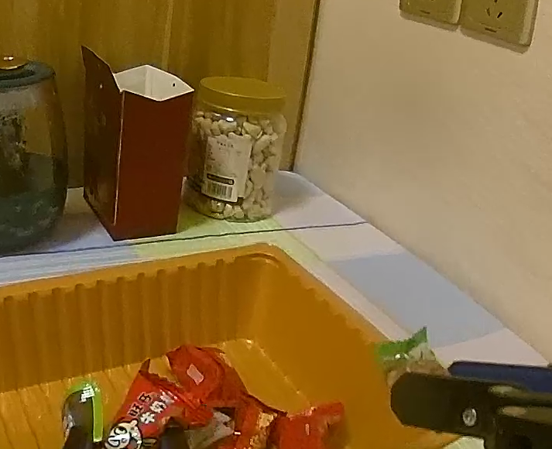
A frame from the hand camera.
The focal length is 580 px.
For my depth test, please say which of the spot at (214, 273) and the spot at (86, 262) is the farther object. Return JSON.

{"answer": "spot at (86, 262)"}

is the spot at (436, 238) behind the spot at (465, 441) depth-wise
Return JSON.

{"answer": true}

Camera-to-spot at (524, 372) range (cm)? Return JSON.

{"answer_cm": 18.8}

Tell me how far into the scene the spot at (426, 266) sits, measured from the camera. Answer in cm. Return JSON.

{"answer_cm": 61.3}

